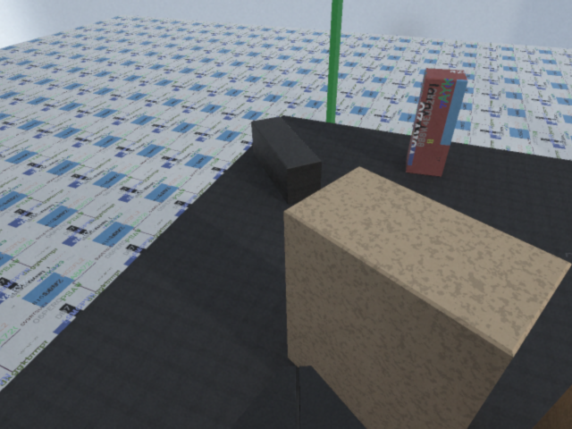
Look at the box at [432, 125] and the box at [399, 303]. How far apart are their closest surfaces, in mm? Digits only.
158

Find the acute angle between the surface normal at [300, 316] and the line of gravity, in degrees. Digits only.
90

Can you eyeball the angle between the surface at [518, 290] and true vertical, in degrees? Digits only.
90

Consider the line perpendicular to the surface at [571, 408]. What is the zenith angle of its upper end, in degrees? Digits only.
88

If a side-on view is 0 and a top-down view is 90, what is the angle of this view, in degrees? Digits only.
38

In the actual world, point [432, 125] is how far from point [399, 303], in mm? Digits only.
220

